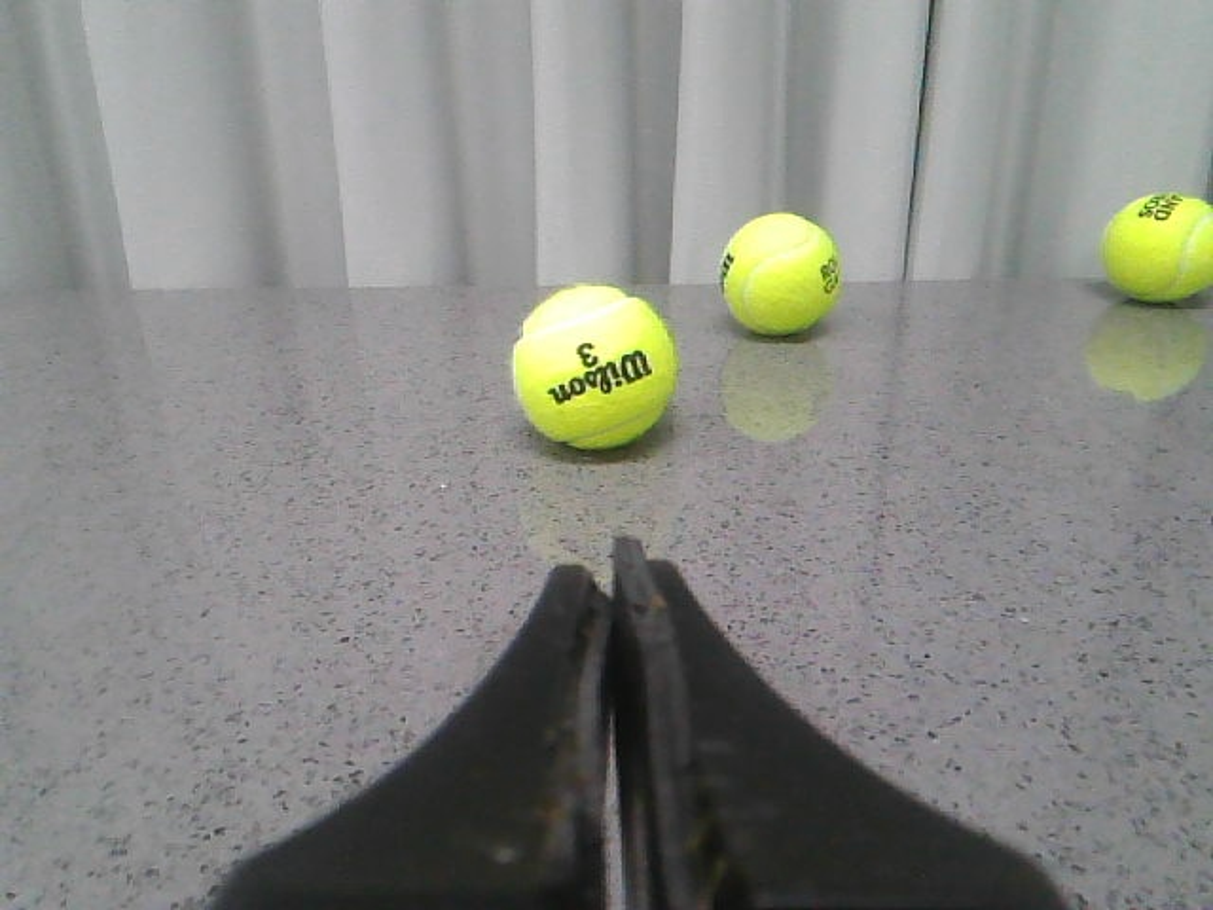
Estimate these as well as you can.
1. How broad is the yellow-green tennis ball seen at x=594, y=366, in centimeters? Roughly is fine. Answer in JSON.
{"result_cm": 7}
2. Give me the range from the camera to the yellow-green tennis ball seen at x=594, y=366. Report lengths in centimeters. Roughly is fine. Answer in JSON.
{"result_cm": 38}
